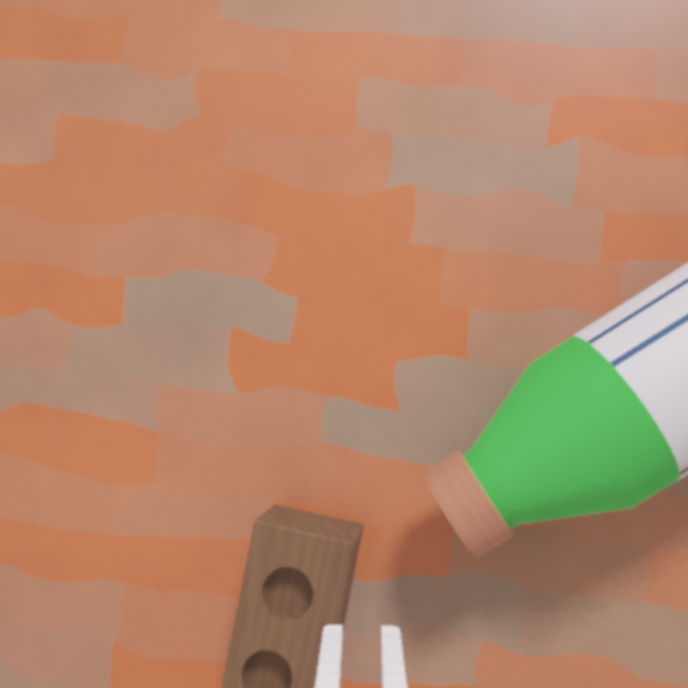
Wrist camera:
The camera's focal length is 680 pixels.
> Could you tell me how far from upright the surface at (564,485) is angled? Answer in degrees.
60 degrees
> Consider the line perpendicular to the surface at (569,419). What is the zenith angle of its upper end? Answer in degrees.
30 degrees
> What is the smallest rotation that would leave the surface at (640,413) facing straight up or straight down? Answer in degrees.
1 degree
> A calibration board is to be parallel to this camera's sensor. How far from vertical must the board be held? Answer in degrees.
82 degrees
